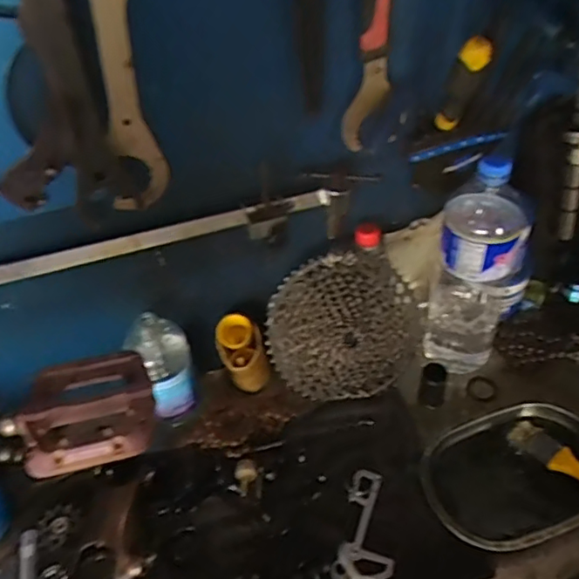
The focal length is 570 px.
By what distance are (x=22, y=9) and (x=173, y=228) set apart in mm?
248

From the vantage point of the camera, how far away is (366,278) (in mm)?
709

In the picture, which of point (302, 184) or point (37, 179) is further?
point (302, 184)

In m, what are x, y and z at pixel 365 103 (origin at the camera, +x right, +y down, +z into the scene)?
(0.084, -0.205, 0.621)

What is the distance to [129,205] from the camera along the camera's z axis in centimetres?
58.7

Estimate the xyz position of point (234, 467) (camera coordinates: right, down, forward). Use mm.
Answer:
(-64, 208, 673)

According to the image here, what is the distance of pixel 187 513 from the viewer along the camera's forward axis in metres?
0.65

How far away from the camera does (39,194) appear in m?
0.54

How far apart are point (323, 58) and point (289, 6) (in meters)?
0.07

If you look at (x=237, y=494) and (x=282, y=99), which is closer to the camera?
(x=282, y=99)

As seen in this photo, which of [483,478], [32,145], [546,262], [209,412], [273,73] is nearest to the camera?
[32,145]

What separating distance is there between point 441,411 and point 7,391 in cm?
53.1

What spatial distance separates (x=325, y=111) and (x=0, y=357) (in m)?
0.46

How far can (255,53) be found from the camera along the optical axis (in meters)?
0.56

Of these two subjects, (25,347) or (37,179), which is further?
(25,347)

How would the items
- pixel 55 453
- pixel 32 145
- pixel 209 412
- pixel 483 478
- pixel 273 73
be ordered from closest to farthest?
1. pixel 55 453
2. pixel 32 145
3. pixel 273 73
4. pixel 483 478
5. pixel 209 412

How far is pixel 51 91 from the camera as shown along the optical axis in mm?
492

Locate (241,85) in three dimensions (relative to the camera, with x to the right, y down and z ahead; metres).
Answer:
(-0.050, -0.212, 0.592)

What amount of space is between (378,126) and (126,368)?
1.232 ft

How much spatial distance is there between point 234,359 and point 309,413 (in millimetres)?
118

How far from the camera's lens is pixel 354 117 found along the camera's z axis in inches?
24.73

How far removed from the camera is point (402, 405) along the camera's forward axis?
73.2 centimetres

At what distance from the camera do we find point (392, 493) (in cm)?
65.1
